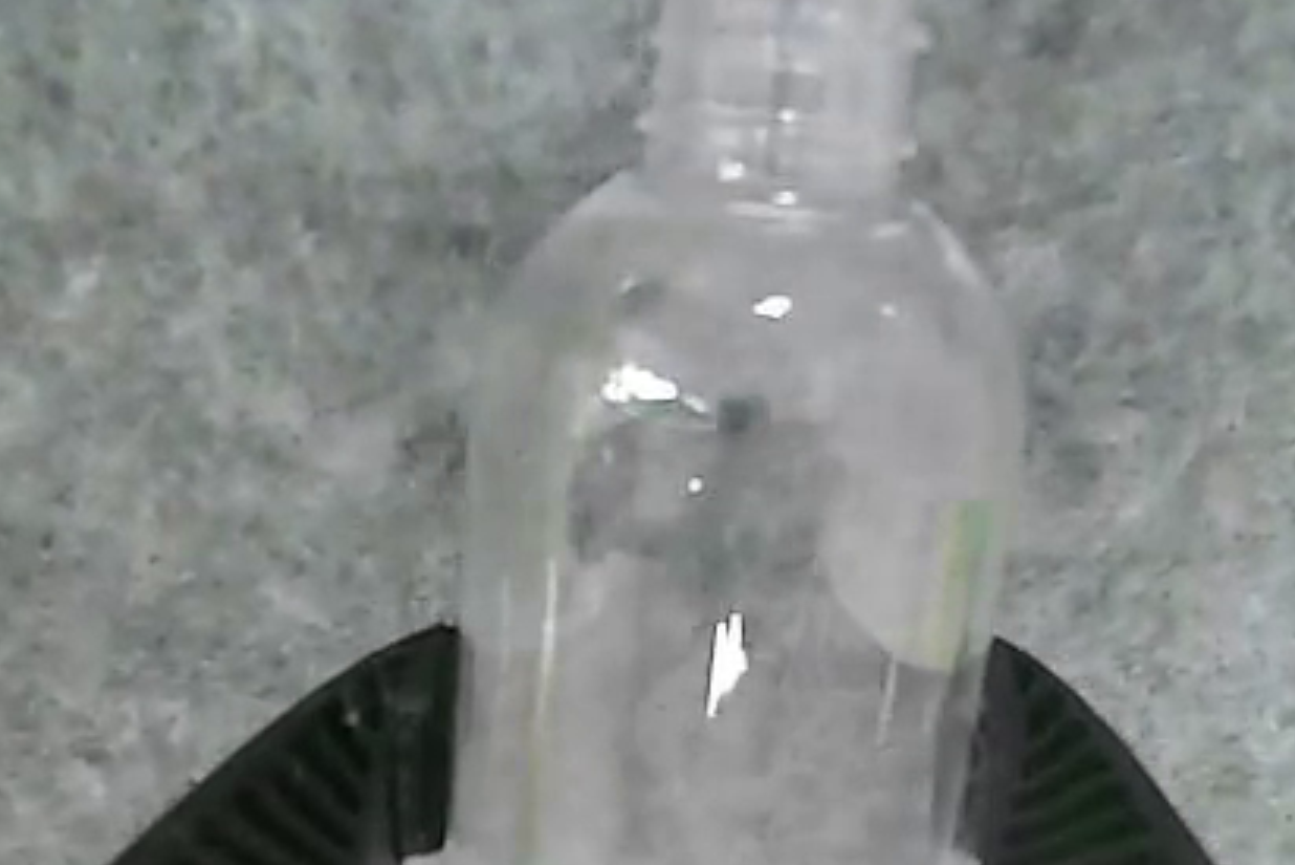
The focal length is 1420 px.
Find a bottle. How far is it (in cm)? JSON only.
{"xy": [746, 426], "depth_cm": 12.2}
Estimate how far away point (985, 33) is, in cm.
12.9
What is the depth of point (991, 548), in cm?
13.6
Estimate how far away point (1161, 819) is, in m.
0.104
